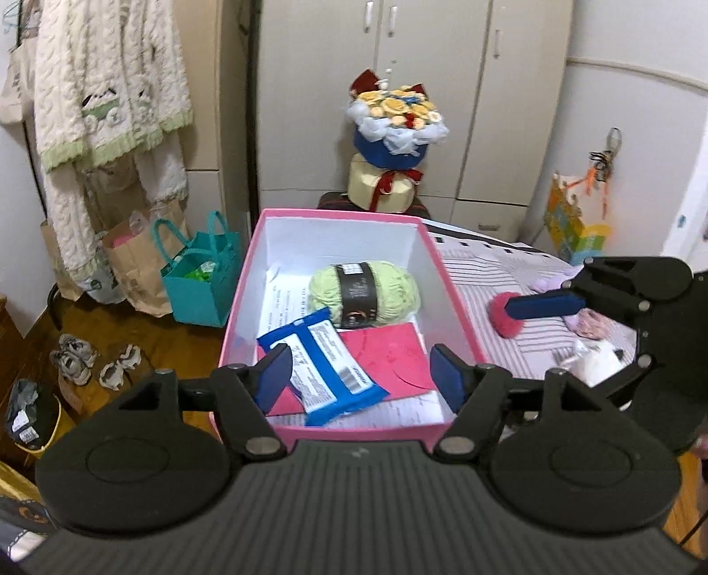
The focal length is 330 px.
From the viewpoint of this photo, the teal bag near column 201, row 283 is 34.5 inches away.
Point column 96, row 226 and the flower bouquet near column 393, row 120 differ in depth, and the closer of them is the flower bouquet near column 393, row 120.
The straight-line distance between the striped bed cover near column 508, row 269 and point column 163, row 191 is 43.9 inches.
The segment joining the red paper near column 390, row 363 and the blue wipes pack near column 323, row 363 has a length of 2.9 inches.
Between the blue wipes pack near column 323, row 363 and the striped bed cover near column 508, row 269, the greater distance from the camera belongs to the striped bed cover.
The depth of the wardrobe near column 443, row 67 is 34.4 inches.
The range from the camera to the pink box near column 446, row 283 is 13.1 inches.
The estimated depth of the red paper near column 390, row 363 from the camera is 13.1 inches.
